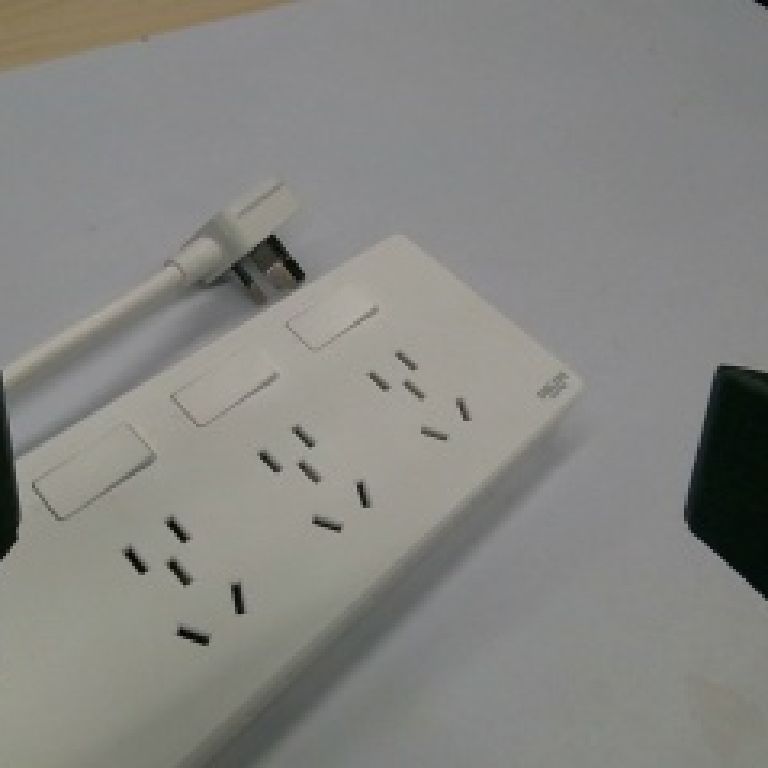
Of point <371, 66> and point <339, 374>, point <371, 66> is lower.
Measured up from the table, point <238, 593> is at 2.4 cm.
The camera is 19.1 cm above the table.
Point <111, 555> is 2.5 cm above the table.
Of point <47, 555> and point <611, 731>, point <611, 731> is lower.
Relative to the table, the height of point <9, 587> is 2.5 cm.
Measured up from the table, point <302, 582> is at 2.5 cm.
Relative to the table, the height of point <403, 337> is 2.6 cm.
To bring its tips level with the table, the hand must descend 9.7 cm.
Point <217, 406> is 2.5 cm above the table.
